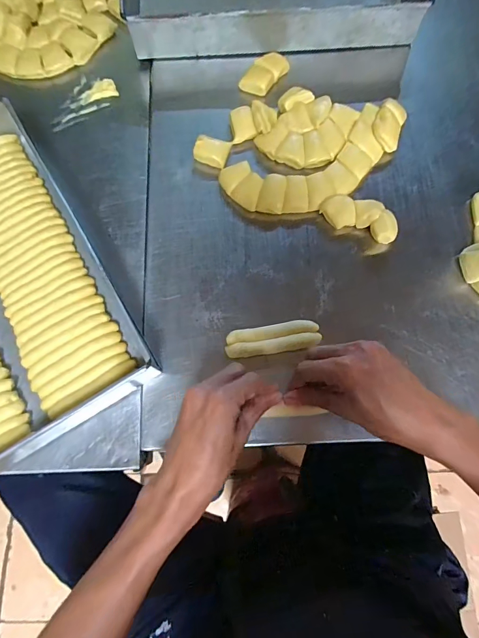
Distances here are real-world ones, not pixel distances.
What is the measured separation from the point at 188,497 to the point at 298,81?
0.551 metres

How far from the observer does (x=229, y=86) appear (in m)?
0.526

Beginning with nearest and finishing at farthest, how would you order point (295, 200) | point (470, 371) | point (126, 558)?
point (126, 558)
point (470, 371)
point (295, 200)

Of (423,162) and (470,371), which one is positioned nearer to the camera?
(470,371)

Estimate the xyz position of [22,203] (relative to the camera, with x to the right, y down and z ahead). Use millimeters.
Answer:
(-278, -149, 473)

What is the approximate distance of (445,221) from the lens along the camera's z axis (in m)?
0.457

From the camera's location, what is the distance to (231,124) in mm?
491

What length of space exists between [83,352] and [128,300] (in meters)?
0.078

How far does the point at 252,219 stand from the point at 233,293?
0.331 feet

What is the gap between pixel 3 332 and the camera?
0.437 metres

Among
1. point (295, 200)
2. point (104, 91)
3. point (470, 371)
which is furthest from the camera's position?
point (104, 91)

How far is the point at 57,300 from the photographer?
1.419 ft

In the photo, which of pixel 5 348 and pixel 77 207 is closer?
pixel 5 348

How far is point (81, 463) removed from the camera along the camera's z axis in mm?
408

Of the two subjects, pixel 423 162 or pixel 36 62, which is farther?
pixel 36 62

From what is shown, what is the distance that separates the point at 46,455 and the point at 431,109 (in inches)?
25.64

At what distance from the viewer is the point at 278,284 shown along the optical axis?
0.438 meters

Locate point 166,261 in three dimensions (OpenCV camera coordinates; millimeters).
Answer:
(-90, -70, 452)

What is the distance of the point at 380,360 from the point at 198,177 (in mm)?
322

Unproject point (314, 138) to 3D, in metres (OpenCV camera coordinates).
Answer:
(0.098, -0.235, 0.480)

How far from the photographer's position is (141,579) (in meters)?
0.292

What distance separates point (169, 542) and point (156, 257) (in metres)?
0.304

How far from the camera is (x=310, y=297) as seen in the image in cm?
43.7
